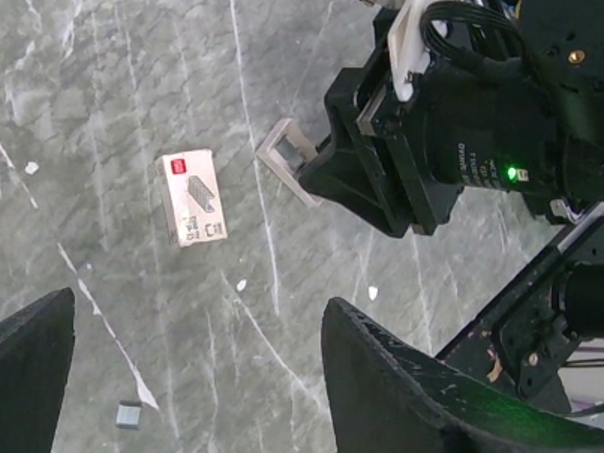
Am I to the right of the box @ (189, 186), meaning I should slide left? yes
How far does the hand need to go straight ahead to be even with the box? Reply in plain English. The box is 0.154m ahead.
